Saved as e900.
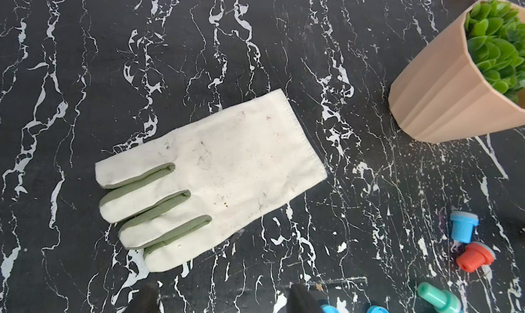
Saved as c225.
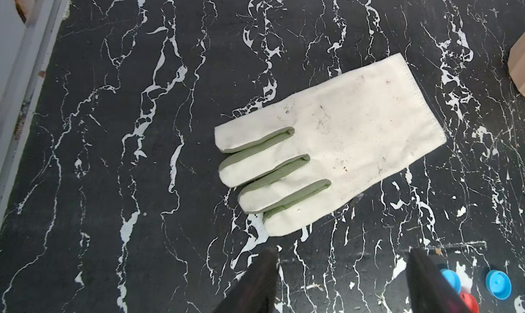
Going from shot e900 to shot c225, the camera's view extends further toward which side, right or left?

Left

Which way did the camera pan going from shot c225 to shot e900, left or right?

Right

